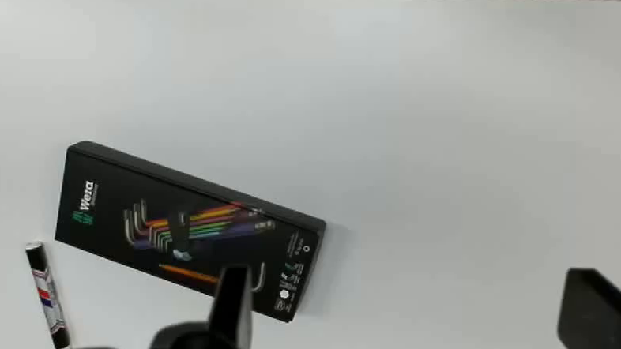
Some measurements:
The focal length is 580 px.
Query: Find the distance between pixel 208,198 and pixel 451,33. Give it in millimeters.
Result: Around 249 mm
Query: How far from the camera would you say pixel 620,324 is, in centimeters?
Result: Around 12.9 cm
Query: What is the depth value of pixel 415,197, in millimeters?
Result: Around 518 mm
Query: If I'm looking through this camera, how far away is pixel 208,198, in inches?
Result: Around 20.3 in
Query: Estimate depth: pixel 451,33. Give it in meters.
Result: Around 0.485 m
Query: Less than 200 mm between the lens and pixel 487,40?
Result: No
